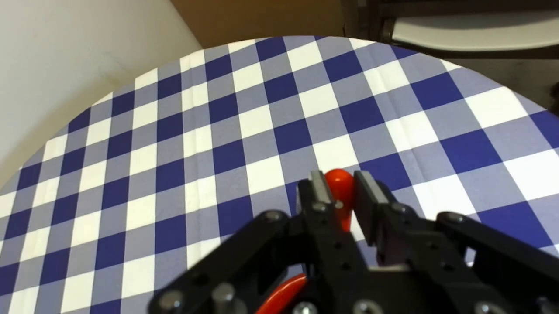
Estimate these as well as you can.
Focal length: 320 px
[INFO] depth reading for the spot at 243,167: 40 centimeters
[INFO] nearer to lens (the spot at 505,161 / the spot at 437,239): The spot at 437,239
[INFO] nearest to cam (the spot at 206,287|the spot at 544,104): The spot at 206,287
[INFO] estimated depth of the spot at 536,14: 71 centimeters
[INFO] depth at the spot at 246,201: 38 centimeters
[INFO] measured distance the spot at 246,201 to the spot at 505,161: 27 centimeters
